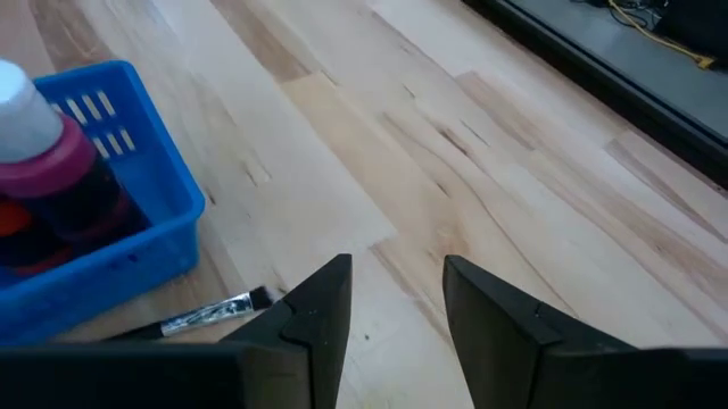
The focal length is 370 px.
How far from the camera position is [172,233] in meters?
0.148

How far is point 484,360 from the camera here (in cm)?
7.8

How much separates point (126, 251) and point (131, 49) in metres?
0.225

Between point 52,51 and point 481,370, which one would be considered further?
point 52,51

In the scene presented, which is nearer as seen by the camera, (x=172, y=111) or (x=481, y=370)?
(x=481, y=370)

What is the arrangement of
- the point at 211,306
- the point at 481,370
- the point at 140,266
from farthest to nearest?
the point at 211,306 > the point at 140,266 > the point at 481,370

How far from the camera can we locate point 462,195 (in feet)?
0.786

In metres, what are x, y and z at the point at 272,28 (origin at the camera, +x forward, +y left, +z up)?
(0.321, 0.081, 0.156)

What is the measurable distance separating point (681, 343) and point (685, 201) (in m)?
0.111

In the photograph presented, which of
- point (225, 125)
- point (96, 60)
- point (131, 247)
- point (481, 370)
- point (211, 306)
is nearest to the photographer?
point (481, 370)

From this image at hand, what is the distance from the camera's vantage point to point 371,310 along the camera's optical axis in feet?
0.628

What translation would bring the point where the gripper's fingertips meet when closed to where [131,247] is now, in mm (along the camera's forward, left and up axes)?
(28, 98, 4)

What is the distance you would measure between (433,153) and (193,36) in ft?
0.724

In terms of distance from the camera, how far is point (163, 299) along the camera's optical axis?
0.602ft

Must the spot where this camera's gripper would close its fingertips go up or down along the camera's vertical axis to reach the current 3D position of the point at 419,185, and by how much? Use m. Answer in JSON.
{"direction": "up", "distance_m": 0.032}

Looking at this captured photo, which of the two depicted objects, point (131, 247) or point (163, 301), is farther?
point (163, 301)

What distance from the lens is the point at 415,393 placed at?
17.1cm

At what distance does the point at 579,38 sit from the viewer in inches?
80.30

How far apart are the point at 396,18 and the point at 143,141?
25.3cm

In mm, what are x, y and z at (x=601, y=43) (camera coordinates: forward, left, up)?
(2028, -1309, 906)

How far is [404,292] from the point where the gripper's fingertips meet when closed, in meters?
0.094

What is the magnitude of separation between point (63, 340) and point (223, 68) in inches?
8.15

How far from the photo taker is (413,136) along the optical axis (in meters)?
0.265

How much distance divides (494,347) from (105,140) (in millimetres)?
232

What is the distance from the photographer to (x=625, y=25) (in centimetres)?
217.2

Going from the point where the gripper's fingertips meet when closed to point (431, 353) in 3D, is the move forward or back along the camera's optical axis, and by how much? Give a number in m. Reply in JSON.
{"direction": "forward", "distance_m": 0.073}

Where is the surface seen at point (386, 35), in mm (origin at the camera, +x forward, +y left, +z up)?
(333, -19, 155)
